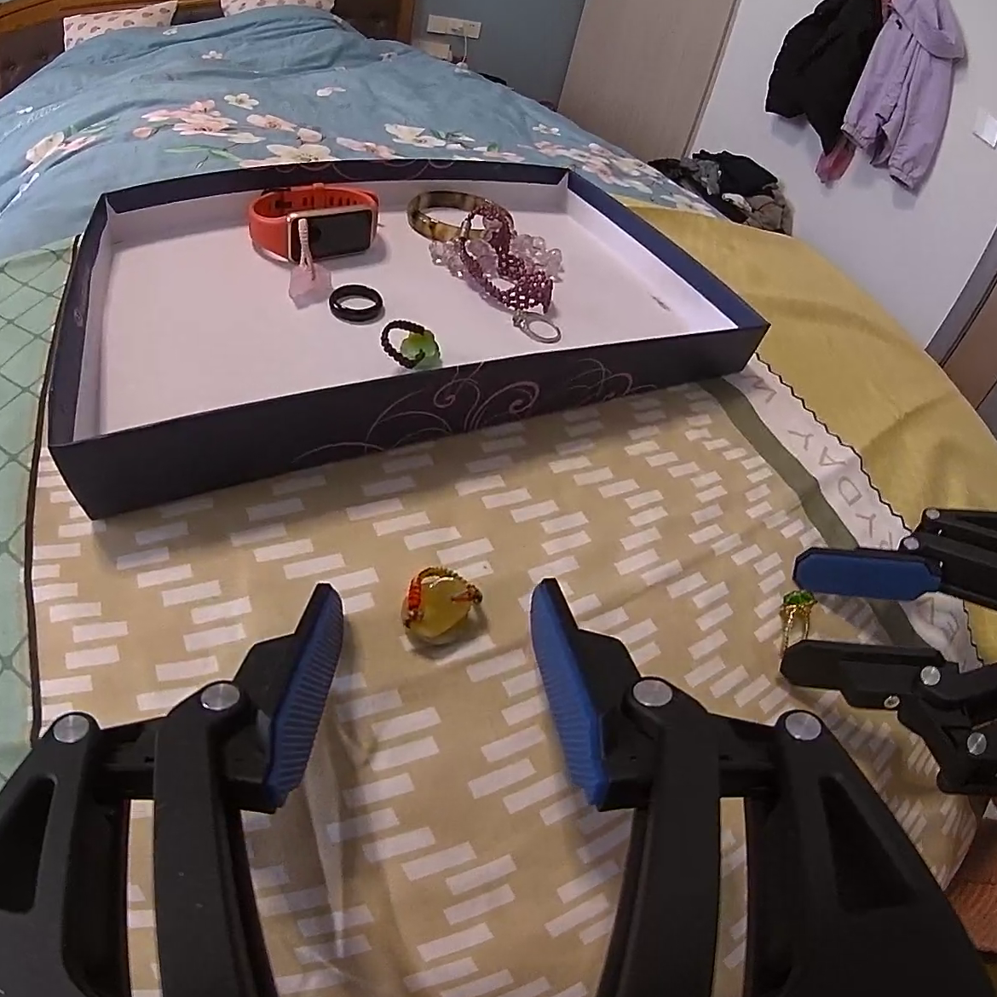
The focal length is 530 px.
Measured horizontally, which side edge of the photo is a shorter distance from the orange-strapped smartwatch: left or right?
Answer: left
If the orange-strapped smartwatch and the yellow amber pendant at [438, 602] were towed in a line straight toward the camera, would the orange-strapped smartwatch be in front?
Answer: no
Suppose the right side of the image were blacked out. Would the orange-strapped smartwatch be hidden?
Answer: no
